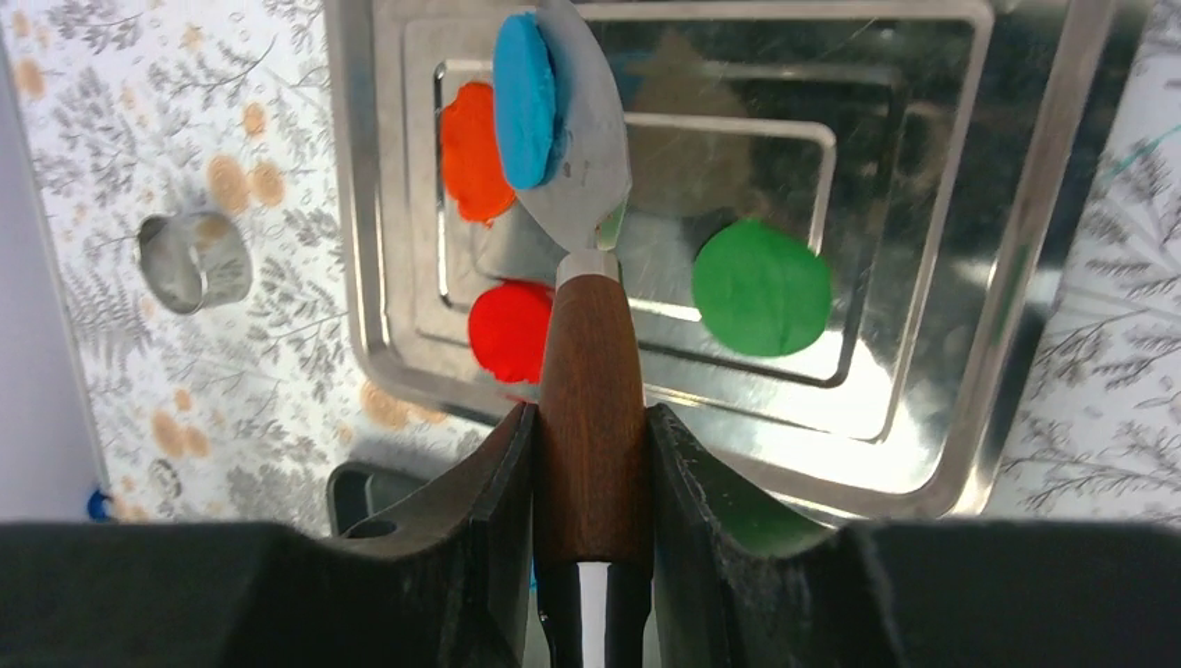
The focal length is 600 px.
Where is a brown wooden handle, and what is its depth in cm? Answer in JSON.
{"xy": [592, 473], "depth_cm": 11.6}
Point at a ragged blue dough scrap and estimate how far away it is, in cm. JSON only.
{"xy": [522, 70], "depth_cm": 20.5}
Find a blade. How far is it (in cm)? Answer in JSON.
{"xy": [575, 202], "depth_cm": 21.5}
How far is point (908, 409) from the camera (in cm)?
25.9
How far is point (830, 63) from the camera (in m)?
0.234
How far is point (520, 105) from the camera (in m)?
0.213
